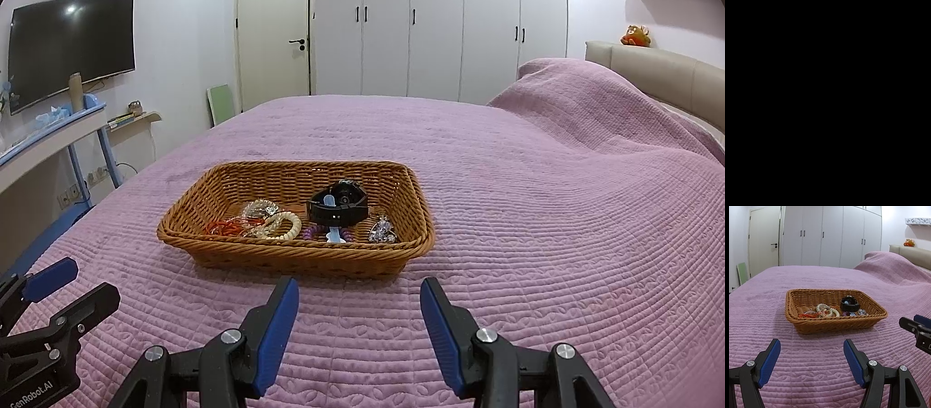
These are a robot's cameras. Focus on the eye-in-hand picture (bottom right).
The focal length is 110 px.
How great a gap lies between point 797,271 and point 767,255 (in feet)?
6.105

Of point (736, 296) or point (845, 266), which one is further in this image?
point (845, 266)

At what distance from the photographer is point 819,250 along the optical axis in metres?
1.971

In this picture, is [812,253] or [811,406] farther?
[812,253]

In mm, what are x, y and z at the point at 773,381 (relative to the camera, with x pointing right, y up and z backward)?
(-93, -131, -145)

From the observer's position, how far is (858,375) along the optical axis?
7.0cm

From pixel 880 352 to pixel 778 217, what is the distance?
2.982 metres

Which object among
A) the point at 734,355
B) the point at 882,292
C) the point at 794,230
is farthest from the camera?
the point at 794,230

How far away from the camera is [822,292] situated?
1.309ft

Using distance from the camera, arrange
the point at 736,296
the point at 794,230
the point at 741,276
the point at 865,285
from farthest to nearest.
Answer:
the point at 741,276 > the point at 794,230 > the point at 865,285 > the point at 736,296

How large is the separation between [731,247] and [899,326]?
2.657m

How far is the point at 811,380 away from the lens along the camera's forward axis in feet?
0.543

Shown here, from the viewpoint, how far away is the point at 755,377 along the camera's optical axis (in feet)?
0.170

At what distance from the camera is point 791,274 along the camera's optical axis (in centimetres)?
87.8

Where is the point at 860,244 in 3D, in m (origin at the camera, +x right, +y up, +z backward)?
(0.682, 1.303, -2.067)

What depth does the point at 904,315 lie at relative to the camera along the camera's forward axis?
462 millimetres

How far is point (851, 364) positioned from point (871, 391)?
41 mm

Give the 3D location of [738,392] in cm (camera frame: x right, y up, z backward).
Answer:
(-14.8, -14.7, -9.8)

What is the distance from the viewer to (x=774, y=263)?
2328mm

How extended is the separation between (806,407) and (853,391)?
0.085 meters

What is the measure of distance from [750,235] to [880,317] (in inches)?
121.79

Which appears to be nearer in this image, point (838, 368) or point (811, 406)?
point (811, 406)

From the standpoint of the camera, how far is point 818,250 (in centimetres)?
197.1
